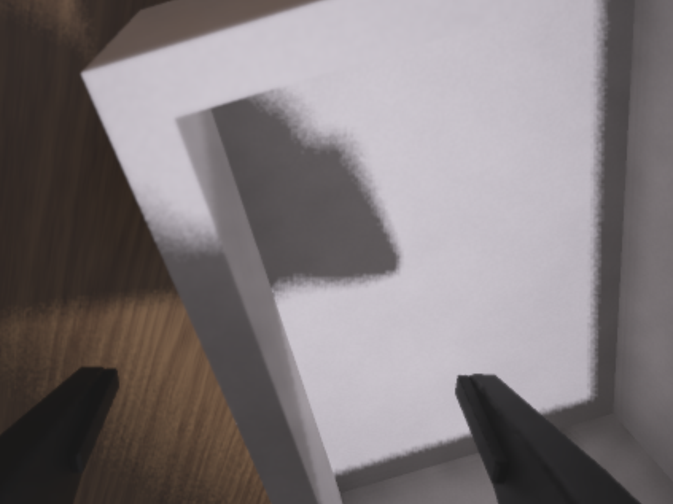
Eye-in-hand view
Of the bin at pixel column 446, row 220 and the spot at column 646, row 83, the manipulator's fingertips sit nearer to the bin at pixel column 446, row 220.
